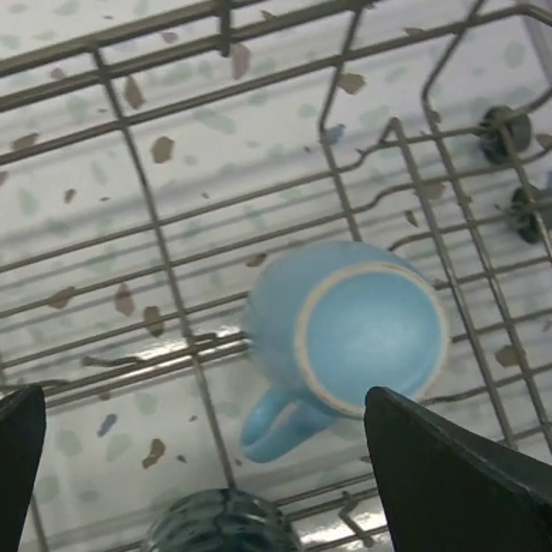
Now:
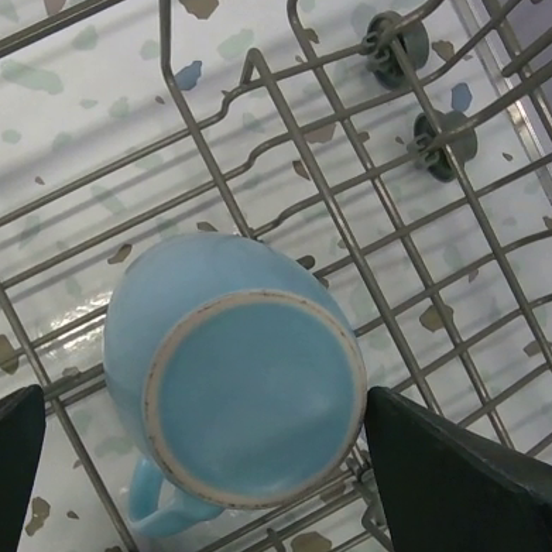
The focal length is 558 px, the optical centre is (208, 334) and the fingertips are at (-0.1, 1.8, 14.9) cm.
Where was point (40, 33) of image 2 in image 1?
[229, 93]
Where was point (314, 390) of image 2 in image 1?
[414, 336]
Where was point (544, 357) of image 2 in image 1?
out of view
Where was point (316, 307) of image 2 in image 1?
[422, 282]
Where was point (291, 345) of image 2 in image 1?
[401, 303]
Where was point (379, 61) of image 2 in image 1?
[488, 141]
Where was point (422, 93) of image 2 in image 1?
[522, 170]
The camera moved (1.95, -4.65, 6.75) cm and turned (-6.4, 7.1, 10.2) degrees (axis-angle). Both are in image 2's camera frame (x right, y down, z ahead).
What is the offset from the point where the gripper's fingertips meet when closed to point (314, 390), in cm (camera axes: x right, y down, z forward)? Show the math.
Match in image 1: (414, 336)
Lens distortion: small
Corrected for the turn = (414, 336) rotated by (6.4, -7.1, -10.2) degrees = (332, 245)
Parallax in y = 245 - 390 = -145 px
Pixels from centre = 245 - 334 = -89 px
Depth = (focal length * move down - pixels from centre * move ahead) / parallax = (558 * (-4.65) - (-89) * 6.75) / (-145) = (-2594.7 - (-600.75)) / (-145) = -1993.95 / (-145) = 13.8 cm
Right of the camera = (x - centre x) * depth / focal length = (314 - 208) * 13.8 / 558 = 2.6 cm
Down from the camera = (y - centre y) * depth / focal length = (390 - 334) * 13.8 / 558 = 1.4 cm
Offset = (right, down, depth) - fingertips = (2.6, 1.4, 13.8) - (-0.1, 1.8, 14.9) = (2.7, -0.4, -1.1) cm
Between the fingers? maybe
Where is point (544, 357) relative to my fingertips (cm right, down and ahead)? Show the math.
Match in image 1: out of view, so can't triangulate
Depth ~ 27.2 cm
Right of the camera ~ 16.6 cm
Down from the camera ~ 1.1 cm
Offset = (right, down, depth) - fingertips = (16.6, 1.1, 27.2) - (-0.1, 1.8, 14.9) = (16.7, -0.7, 12.3) cm
Between the fingers? no
